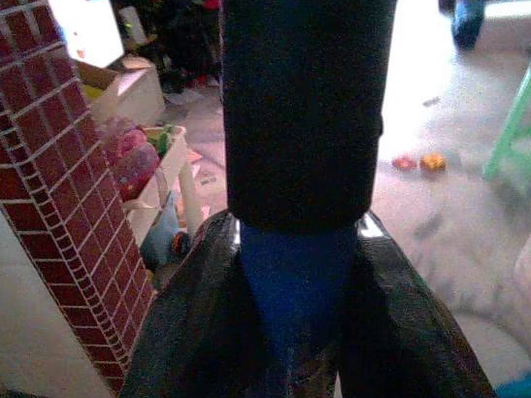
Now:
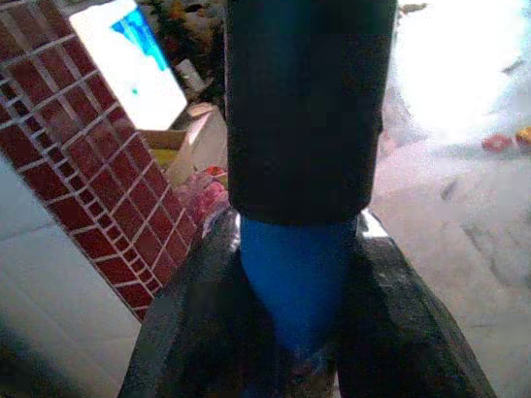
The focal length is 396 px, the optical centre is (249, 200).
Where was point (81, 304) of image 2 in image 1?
out of view
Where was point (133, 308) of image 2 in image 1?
[19, 229]
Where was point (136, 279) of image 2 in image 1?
[29, 196]
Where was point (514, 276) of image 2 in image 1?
hidden
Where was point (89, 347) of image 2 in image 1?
out of view
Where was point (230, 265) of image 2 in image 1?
on the gripper
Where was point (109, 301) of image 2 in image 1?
out of view
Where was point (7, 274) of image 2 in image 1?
out of view
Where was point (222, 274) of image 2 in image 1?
on the gripper
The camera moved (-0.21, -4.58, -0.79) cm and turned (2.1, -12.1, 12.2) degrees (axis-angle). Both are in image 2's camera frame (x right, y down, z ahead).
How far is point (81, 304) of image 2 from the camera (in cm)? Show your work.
Match in image 1: out of view, so can't triangulate
Depth by eye ≈ 56.5 cm
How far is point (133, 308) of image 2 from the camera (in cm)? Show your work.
Match in image 1: (19, 229)
Lens distortion: small
Without the rotation = (19, 229) rotated by (-2.1, 12.1, -12.2) degrees = (130, 276)
Disparity in y = 276 - 308 = -32 px
Pixels from centre = 276 - 200 = 76 px
Depth = (focal length × move down - pixels from centre × move ahead) / disparity = (396 × (-4.58) - 76 × (-0.79)) / (-32) = (-1813.68 - (-60.04)) / (-32) = -1753.64 / (-32) = 54.8 cm
